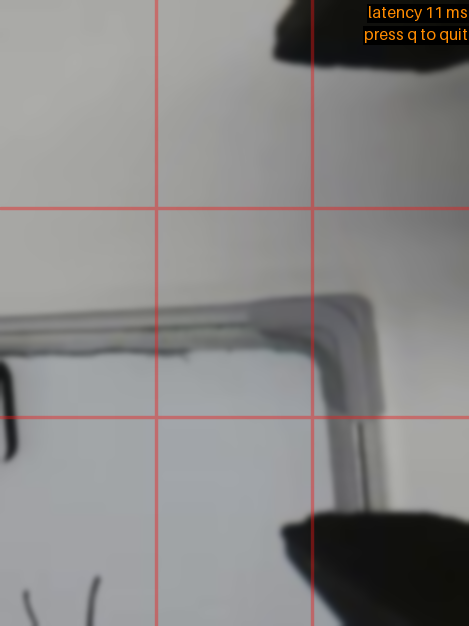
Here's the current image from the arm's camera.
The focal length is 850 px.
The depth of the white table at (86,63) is 16 inches.
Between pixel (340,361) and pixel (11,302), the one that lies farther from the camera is pixel (11,302).
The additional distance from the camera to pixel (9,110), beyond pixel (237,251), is 2 inches.
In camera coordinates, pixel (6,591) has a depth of 18 inches.
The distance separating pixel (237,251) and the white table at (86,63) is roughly 5 inches.
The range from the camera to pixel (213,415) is 15 inches.
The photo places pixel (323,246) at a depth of 14 inches.
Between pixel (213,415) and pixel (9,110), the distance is 7 inches.
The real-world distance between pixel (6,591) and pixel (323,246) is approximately 10 inches.
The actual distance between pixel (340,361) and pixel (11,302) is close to 8 inches.
